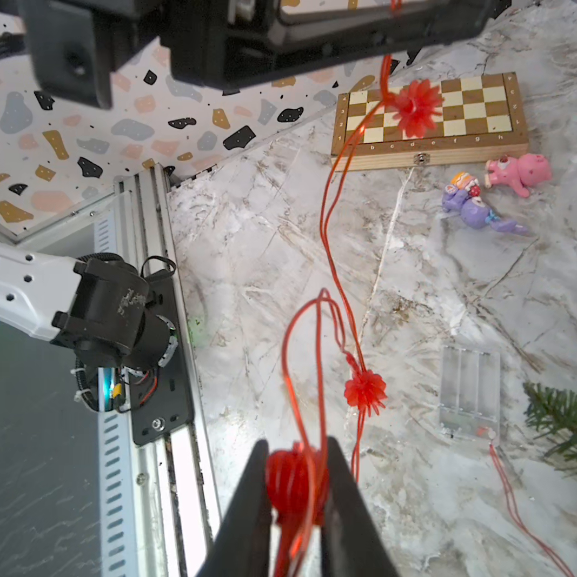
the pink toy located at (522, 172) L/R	right
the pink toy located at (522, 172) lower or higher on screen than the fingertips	higher
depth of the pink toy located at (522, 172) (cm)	41.8
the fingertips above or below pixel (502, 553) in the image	above
